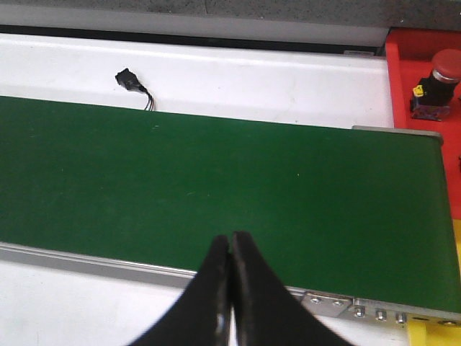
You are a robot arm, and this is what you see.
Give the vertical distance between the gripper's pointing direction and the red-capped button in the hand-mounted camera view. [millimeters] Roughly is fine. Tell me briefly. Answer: Shift 44mm up to line up.
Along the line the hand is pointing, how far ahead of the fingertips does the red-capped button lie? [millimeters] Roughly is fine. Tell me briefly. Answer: Something like 262mm.
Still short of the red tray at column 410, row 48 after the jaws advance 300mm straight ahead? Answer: Yes
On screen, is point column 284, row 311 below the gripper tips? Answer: Yes.
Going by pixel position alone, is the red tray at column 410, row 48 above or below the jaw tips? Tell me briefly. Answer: The red tray at column 410, row 48 appears above the jaw tips in the camera image.
